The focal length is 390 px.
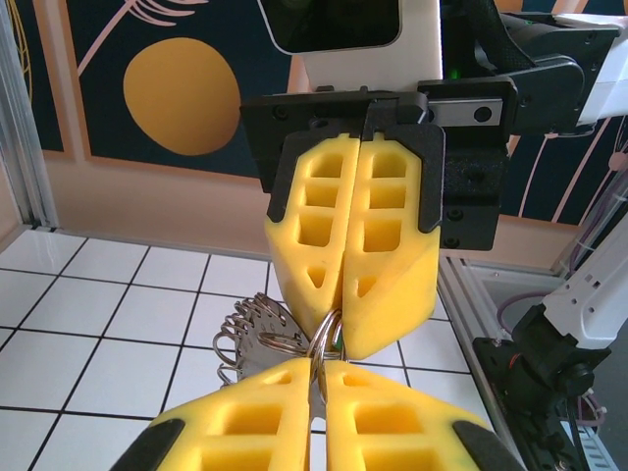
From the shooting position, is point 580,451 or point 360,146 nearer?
point 360,146

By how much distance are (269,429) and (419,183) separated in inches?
3.07

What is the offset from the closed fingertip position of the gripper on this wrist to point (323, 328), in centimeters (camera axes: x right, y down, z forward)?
(0.1, -1.1, 0.7)

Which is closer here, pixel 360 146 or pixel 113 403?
pixel 360 146

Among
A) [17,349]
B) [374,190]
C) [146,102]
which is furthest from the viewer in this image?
[146,102]

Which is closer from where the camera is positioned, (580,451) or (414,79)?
(414,79)

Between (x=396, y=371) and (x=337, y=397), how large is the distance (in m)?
0.494

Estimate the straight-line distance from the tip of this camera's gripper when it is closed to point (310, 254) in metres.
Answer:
0.034

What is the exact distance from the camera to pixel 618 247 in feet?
1.254

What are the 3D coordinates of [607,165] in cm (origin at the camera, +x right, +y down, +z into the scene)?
(52.1, -12.7, 67.7)

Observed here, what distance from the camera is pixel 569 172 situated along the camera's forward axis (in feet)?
2.239

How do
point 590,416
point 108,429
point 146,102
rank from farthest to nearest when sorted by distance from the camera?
point 146,102 → point 590,416 → point 108,429

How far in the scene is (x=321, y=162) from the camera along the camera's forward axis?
0.129 metres

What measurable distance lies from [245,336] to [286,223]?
1.71 inches

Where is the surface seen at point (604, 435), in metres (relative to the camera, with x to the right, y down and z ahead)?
(0.383, 0.258, 0.503)

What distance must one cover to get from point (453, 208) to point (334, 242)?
7.3cm

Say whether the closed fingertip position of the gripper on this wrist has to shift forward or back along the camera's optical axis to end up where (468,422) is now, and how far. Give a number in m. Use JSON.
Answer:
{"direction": "back", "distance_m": 0.030}

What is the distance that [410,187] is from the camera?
0.114 meters

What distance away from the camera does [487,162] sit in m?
0.147

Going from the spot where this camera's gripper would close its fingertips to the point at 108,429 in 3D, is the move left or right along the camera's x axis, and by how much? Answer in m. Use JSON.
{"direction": "left", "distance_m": 0.213}

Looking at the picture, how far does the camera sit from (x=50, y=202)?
0.678 meters

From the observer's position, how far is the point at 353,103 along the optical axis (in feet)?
0.464

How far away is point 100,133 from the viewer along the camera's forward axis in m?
0.621

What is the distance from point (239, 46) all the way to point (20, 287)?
1.494 feet

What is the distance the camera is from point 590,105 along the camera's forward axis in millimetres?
225

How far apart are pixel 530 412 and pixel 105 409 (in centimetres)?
50.4

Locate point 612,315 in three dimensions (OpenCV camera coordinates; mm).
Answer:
(311, 81, 398)
